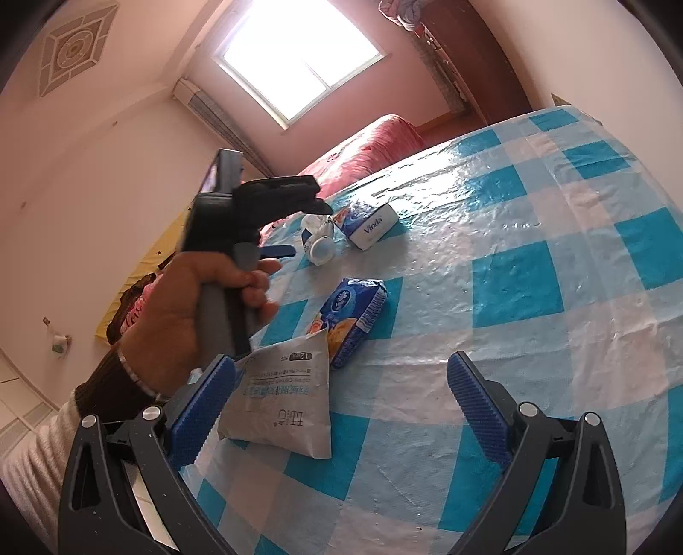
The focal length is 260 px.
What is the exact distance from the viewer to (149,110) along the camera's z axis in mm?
2030

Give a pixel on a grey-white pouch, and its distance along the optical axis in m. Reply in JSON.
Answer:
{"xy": [286, 406], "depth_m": 0.166}

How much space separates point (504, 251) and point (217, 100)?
3.564m

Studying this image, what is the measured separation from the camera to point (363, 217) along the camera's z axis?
258 mm

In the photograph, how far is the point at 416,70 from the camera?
1.747 meters

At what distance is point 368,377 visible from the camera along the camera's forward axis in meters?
0.165

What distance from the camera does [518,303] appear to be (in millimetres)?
126

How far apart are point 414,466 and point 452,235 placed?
0.553ft

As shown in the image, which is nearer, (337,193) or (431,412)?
(431,412)

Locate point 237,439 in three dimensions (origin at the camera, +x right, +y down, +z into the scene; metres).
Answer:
(-0.099, 0.146, 0.199)

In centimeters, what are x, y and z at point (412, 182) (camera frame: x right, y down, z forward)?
(8.4, -12.3, 29.9)

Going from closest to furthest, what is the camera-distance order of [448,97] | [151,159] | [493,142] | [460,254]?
[460,254] < [493,142] < [448,97] < [151,159]

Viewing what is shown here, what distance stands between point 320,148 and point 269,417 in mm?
3003

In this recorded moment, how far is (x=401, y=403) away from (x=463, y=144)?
1.032 ft

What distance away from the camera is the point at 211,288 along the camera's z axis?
18.0 centimetres

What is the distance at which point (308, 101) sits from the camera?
2.373m

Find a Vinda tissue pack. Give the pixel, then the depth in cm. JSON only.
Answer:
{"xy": [369, 226], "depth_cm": 25.4}

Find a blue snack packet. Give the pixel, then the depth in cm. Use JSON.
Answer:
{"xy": [354, 316], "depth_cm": 18.9}

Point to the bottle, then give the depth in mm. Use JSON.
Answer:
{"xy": [318, 241], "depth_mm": 287}

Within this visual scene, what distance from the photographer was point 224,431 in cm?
18.7
